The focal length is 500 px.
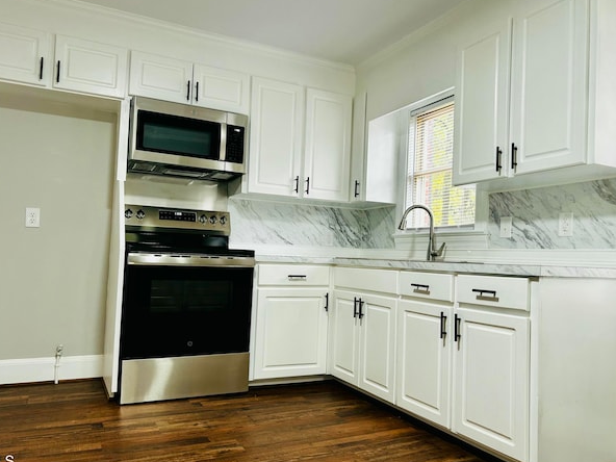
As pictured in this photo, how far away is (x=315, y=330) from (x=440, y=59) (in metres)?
1.90

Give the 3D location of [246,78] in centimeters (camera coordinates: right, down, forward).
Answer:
(-43, -106, 348)

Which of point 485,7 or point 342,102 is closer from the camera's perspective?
point 485,7

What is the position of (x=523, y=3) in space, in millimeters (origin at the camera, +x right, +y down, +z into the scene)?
(1043, -1098, 2413)

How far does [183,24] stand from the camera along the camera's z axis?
127 inches

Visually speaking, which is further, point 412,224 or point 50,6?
point 412,224

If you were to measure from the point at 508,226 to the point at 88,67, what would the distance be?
263cm

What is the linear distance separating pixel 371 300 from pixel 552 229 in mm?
1042

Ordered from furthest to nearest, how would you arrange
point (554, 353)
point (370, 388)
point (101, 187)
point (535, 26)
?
point (101, 187) > point (370, 388) > point (535, 26) > point (554, 353)

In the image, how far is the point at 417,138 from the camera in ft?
11.9

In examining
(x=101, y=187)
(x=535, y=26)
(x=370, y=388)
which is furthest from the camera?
(x=101, y=187)

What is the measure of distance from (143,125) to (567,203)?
2448 millimetres

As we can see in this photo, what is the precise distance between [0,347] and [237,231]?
1685 millimetres

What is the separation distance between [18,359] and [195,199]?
1529mm

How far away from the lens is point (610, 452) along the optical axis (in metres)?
2.08

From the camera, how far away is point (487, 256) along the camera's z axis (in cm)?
285

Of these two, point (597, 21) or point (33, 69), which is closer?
point (597, 21)

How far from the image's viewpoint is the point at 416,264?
259 cm

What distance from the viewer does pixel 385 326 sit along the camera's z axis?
2.80 m

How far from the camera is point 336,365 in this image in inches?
130

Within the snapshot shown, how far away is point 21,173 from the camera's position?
3225 millimetres

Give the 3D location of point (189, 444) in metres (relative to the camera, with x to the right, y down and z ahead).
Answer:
(-0.53, 0.96, 2.23)

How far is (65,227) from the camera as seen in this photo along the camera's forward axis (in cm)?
334
